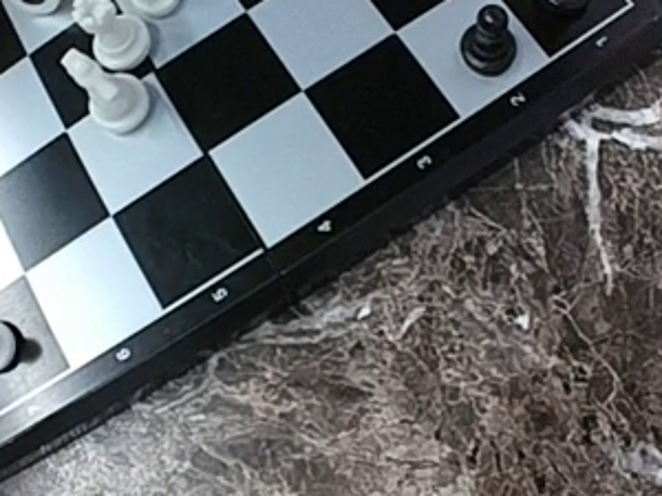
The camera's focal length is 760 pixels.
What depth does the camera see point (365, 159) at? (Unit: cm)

Estimated at 20.3 centimeters.

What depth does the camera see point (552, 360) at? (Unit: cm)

Estimated at 20.4 centimeters.

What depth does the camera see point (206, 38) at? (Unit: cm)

Estimated at 21.4 centimeters.

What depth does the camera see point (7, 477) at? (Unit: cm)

Estimated at 21.3 centimeters.

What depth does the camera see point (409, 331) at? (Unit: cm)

Estimated at 20.9 centimeters.

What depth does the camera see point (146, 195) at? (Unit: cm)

Estimated at 20.8 centimeters.

